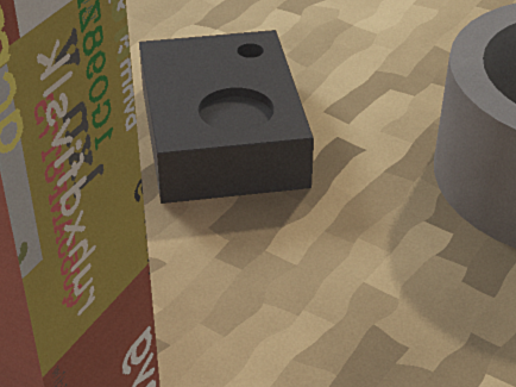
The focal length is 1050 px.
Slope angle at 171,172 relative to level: 90 deg
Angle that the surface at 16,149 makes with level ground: 90 deg
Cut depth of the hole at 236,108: 0.4 cm
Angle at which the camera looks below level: 39 deg
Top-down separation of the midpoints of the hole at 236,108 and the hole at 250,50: 4.2 cm
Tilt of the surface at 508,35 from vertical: 0 deg
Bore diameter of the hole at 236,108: 2.9 cm
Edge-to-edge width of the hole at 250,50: 1.1 cm
